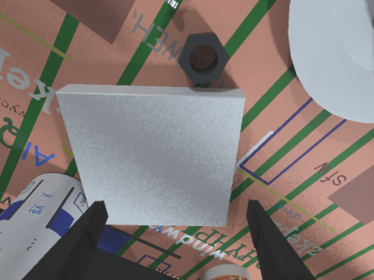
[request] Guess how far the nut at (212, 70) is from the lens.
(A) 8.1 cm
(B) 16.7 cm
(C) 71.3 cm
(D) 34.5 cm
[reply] B
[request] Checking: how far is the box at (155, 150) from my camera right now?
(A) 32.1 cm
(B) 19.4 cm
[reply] B
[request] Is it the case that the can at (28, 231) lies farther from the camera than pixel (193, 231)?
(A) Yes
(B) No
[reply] B
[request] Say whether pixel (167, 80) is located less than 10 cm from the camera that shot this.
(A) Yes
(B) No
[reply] B
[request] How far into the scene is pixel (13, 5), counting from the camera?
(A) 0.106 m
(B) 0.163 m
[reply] B
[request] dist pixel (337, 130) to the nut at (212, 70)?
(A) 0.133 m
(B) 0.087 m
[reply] A
